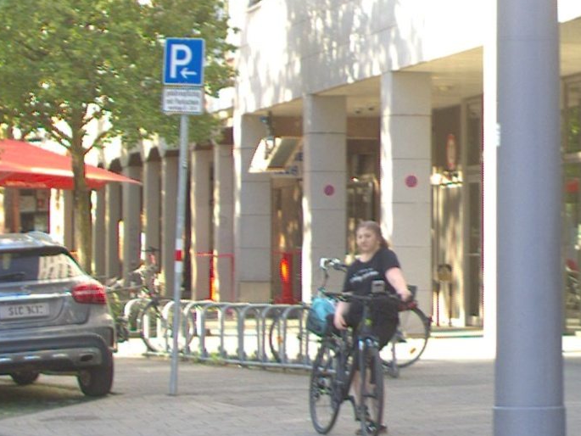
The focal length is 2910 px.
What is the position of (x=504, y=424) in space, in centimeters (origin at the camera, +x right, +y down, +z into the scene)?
(141, 135, 1913)

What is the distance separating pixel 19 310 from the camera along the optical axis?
84.6 ft

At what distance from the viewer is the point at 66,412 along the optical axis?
21.5 m

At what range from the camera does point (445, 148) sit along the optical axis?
40119mm

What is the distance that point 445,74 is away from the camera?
132 feet

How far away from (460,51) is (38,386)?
2046cm

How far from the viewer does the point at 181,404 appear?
21692 millimetres

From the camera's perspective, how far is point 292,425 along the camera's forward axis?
64.3ft

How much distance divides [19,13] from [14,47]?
58 centimetres

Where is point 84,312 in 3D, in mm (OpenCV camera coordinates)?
(-1854, 846, 26199)

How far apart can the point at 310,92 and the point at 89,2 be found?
12.1 metres

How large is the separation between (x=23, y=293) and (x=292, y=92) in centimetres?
2563

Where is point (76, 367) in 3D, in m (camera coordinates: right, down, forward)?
(-1.90, 1.32, 25.97)

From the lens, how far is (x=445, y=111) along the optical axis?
4012 centimetres

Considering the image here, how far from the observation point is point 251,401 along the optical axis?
21.7 metres

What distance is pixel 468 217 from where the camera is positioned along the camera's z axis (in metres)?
49.5
